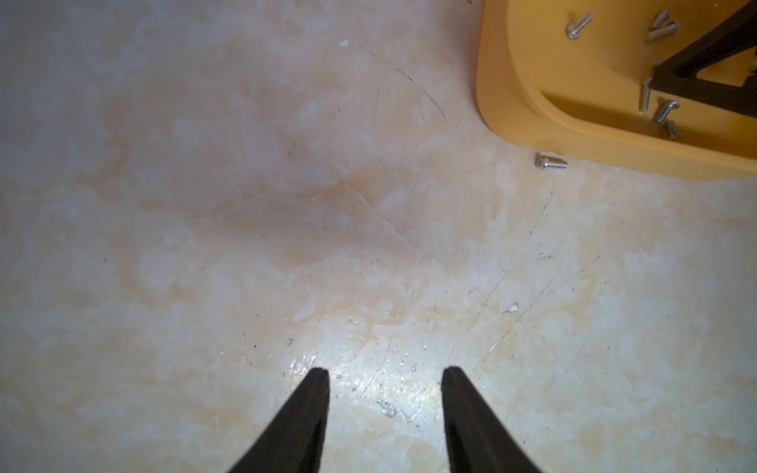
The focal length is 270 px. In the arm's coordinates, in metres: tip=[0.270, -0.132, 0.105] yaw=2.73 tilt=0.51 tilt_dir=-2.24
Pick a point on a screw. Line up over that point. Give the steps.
Screw: pixel (545, 161)
Where the gripper would land: (362, 311)
Offset right in the image ≈ 0.140 m
Offset up in the image ≈ 0.105 m
Image right, in the arm's axes = (cos(yaw), sin(yaw)) = (cos(2.73), sin(2.73)) = (-0.916, 0.400)
Image up, in the arm's axes = (-sin(yaw), cos(yaw)) = (-0.400, -0.916)
Move = offset right * image right + offset up * image up = 0.140 * (-0.916, 0.400) + 0.105 * (-0.400, -0.916) = (-0.170, -0.040) m
Goal = tip + move = (0.270, -0.132) + (-0.170, -0.040) = (0.100, -0.172) m
Length of the move = sqrt((-0.170)^2 + (-0.040)^2) = 0.175 m
Lined up before the move (within 0.02 m)? 0.175 >= 0.02, so no
